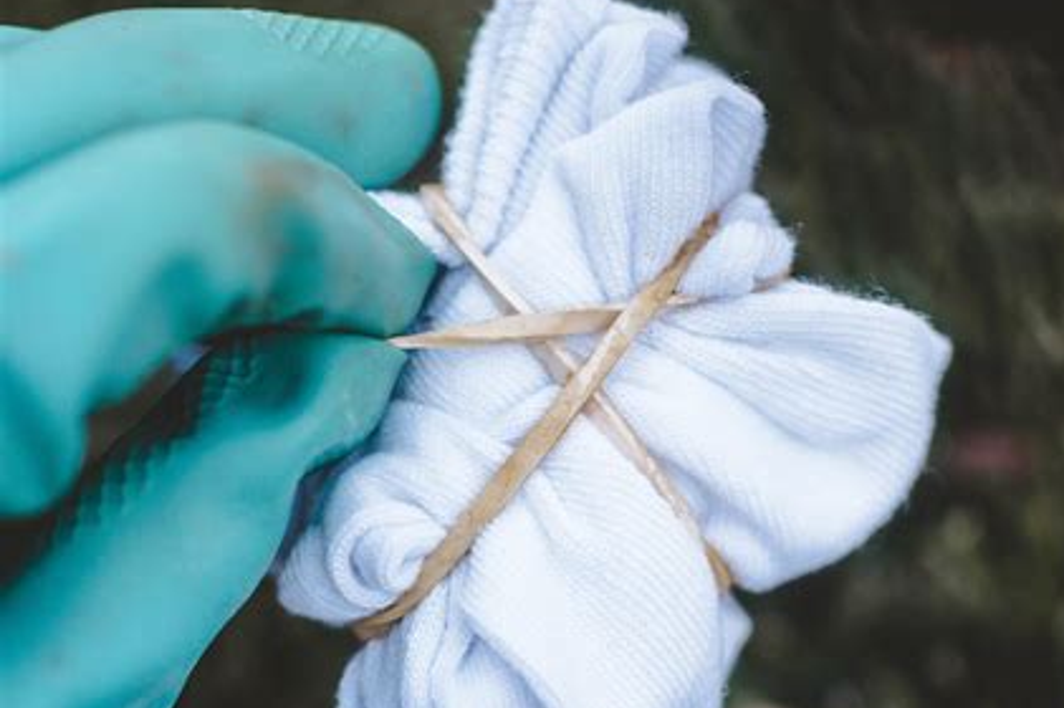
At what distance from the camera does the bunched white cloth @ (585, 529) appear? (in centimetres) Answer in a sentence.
Relative to the camera, the bunched white cloth @ (585, 529) sits at a depth of 28.5 cm.

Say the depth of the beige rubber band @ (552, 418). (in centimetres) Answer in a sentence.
In this image, the depth of the beige rubber band @ (552, 418) is roughly 28.3 cm.

